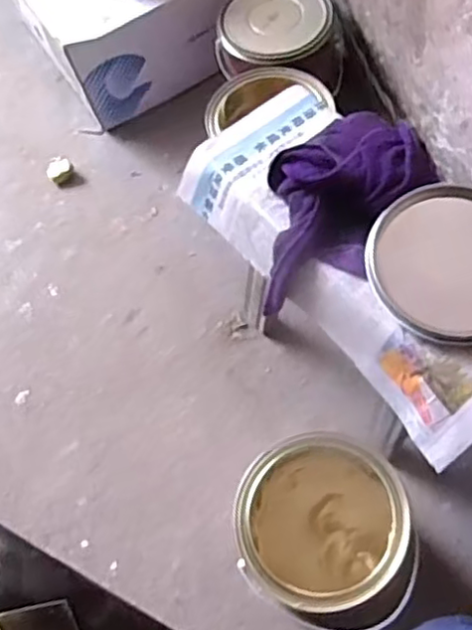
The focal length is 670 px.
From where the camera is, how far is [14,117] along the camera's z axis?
1150mm

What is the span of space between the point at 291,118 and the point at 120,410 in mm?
413

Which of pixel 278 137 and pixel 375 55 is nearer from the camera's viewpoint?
pixel 278 137

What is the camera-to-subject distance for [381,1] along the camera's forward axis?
2.740 ft

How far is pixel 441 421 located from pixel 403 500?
0.299ft

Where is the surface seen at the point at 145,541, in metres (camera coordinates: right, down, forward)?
(-0.100, 0.258, 0.777)

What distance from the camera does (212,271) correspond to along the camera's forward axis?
0.93 meters

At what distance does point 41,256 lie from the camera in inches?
38.87

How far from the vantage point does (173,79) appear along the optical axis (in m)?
1.04

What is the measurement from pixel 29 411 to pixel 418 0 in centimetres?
68.4

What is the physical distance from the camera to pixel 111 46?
96.0 centimetres

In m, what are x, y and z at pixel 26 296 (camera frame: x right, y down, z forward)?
(-0.284, -0.025, 0.956)

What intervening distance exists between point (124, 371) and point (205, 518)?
215 mm

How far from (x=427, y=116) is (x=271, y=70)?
215 mm

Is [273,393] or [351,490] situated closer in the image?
[351,490]

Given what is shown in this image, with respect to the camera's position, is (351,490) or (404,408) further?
(351,490)

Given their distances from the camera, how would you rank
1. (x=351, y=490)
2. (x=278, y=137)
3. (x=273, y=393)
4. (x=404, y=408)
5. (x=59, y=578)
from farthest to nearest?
(x=273, y=393)
(x=351, y=490)
(x=278, y=137)
(x=404, y=408)
(x=59, y=578)

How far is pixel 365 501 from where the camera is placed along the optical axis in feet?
2.43

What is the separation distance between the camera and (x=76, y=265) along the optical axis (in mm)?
968

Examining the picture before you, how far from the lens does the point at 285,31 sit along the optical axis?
2.936ft

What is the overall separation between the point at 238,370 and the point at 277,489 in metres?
0.16

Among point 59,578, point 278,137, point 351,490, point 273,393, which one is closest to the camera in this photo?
point 59,578

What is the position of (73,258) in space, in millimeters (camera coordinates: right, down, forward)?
(-226, -79, 973)
